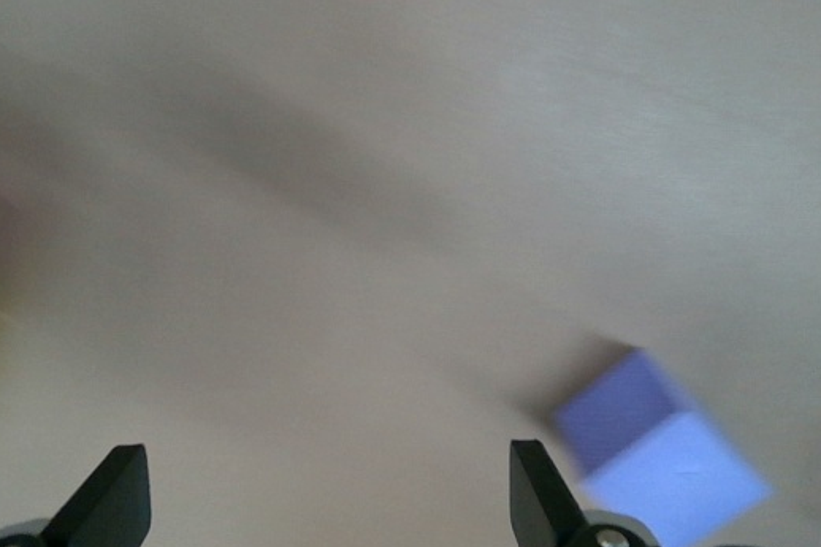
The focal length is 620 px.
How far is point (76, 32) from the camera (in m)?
0.302
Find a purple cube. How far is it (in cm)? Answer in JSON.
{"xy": [656, 463], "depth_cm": 27.8}
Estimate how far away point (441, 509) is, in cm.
36.3
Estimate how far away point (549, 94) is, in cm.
29.1
